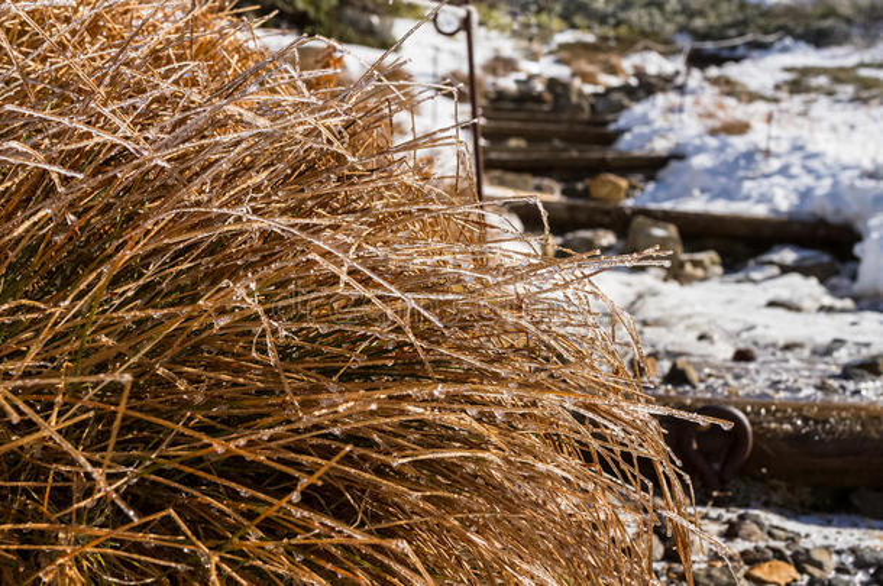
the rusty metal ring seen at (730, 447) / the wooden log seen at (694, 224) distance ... 1.9 metres.
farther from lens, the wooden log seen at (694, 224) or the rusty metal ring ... The wooden log.
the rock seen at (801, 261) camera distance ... 4.3 metres.
